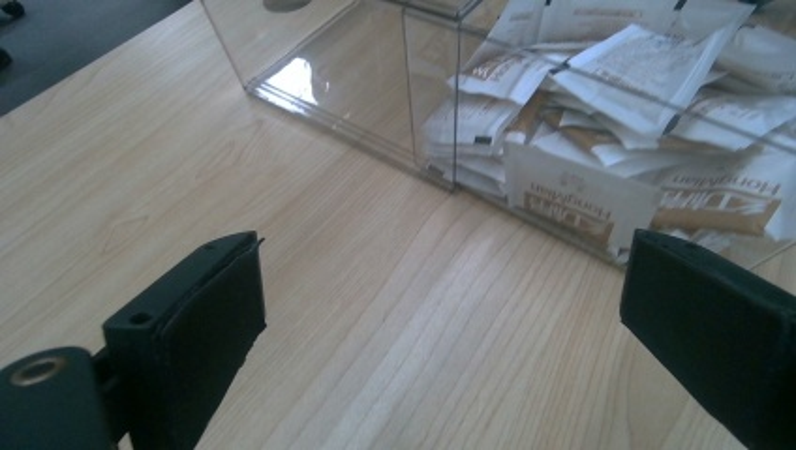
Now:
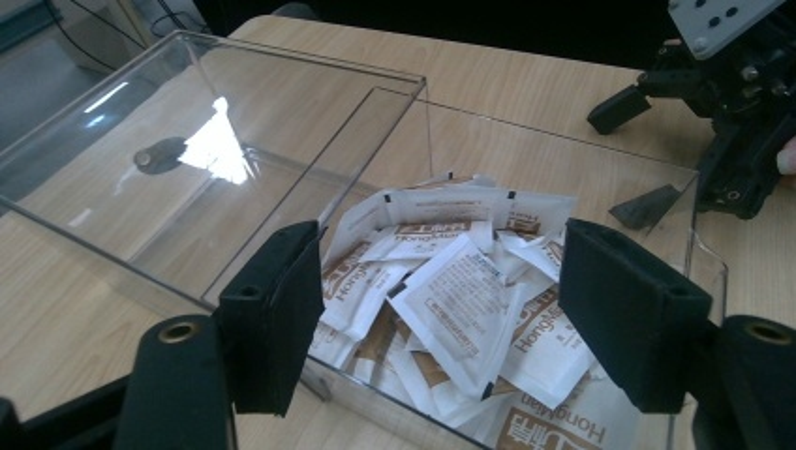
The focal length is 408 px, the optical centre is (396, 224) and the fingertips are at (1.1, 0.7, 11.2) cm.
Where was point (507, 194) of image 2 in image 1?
[676, 3]
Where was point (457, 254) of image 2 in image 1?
[627, 37]
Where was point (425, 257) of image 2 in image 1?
[587, 47]
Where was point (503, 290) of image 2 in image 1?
[690, 49]
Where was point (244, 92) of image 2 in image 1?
out of view
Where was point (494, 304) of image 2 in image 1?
[677, 63]
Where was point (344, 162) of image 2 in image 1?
out of view
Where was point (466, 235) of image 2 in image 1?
[636, 24]
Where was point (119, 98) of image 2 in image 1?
out of view
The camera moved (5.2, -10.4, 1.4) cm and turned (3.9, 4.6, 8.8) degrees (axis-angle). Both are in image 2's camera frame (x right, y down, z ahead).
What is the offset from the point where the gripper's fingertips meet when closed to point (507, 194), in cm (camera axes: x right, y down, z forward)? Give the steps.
Match in image 1: (676, 3)
Lens distortion: small
Corrected for the turn = (676, 3) rotated by (-3.9, -4.6, -8.8) degrees = (590, 12)
Disparity in y = 12 - 194 = -182 px
Pixels from centre = 12 - 224 = -212 px
Depth = (focal length * move down - pixels from centre * move ahead) / disparity = (408 * (-10.4) - (-212) * 1.4) / (-182) = (-4243.2 - (-296.8)) / (-182) = -3946.4 / (-182) = 21.7 cm
Right of the camera = (x - centre x) * depth / focal length = (507 - 396) * 21.7 / 408 = 5.9 cm
Down from the camera = (y - centre y) * depth / focal length = (194 - 224) * 21.7 / 408 = -1.6 cm
Offset = (right, down, depth) - fingertips = (5.9, -1.6, 21.7) - (1.1, 0.7, 11.2) = (4.8, -2.3, 10.5) cm
Between the fingers? no
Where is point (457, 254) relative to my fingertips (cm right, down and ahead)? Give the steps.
Match in image 1: (627, 37)
Lens distortion: small
Corrected for the turn = (627, 37) rotated by (-3.9, -4.6, -8.8) degrees = (553, 48)
Disparity in y = 48 - 254 = -206 px
Pixels from centre = 48 - 224 = -176 px
Depth = (focal length * move down - pixels from centre * move ahead) / disparity = (408 * (-10.4) - (-176) * 1.4) / (-206) = (-4243.2 - (-246.4)) / (-206) = -3996.8 / (-206) = 19.4 cm
Right of the camera = (x - centre x) * depth / focal length = (457 - 396) * 19.4 / 408 = 2.9 cm
Down from the camera = (y - centre y) * depth / focal length = (254 - 224) * 19.4 / 408 = 1.4 cm
Offset = (right, down, depth) - fingertips = (2.9, 1.4, 19.4) - (1.1, 0.7, 11.2) = (1.8, 0.7, 8.2) cm
Between the fingers? no
